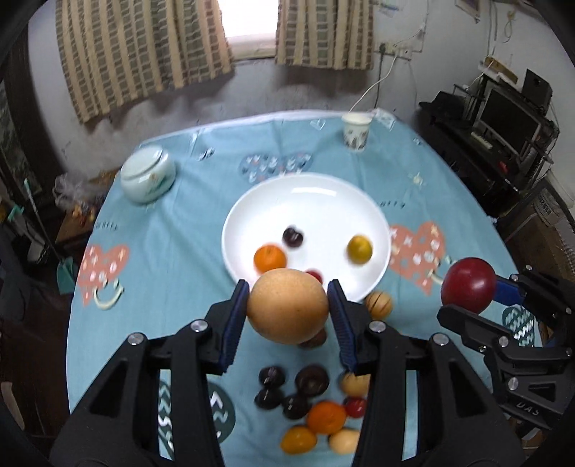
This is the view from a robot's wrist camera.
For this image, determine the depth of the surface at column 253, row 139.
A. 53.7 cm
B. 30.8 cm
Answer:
A.
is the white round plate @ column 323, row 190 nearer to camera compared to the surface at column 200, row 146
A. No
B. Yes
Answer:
B.
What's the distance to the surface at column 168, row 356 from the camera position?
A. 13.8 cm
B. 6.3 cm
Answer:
B.
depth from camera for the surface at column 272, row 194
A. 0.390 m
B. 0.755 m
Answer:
A.
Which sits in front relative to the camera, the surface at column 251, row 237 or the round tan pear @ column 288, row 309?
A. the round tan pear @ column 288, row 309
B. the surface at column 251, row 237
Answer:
A.
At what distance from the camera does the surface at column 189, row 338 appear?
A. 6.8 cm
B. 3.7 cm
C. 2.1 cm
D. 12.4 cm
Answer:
A.
